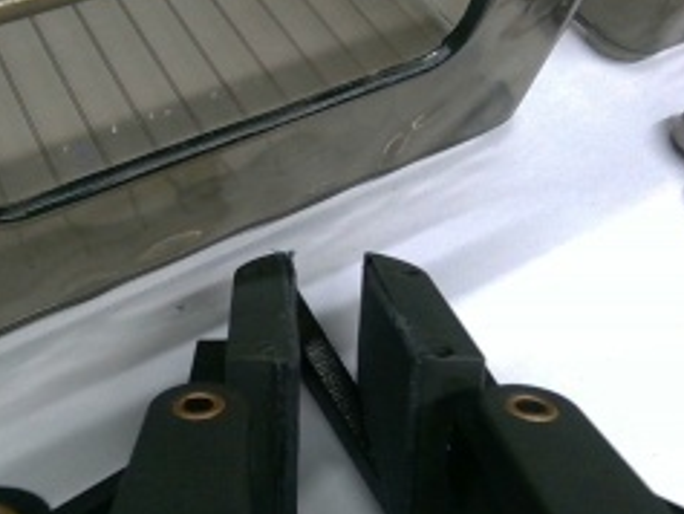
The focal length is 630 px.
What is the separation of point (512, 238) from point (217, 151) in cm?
6.8

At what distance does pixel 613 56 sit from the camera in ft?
0.539

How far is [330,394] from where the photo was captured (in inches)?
3.99

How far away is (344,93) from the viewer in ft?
0.333

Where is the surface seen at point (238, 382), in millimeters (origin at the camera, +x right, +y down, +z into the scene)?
(-12, 15, 72)

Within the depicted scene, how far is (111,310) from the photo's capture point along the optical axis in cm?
11.2

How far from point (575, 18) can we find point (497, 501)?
139 mm

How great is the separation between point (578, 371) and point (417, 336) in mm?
57

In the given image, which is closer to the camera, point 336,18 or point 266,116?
point 266,116

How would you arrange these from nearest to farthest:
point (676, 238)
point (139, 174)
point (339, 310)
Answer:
point (139, 174) → point (339, 310) → point (676, 238)

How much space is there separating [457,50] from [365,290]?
0.149ft

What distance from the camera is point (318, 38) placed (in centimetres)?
15.0

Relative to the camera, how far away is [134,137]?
128mm

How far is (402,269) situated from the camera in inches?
3.70

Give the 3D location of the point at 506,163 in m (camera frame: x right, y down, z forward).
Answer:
(0.036, -0.021, 0.144)

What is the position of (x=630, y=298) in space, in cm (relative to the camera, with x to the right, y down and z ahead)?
(5.7, 0.8, 13.2)

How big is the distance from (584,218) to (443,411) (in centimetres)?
8.0

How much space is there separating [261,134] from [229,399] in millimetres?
44

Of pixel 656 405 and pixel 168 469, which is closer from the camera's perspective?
pixel 168 469

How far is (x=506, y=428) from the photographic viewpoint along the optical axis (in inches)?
2.64

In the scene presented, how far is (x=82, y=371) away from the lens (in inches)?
4.14

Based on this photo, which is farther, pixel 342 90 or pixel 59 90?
pixel 59 90

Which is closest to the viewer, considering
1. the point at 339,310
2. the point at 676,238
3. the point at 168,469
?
the point at 168,469
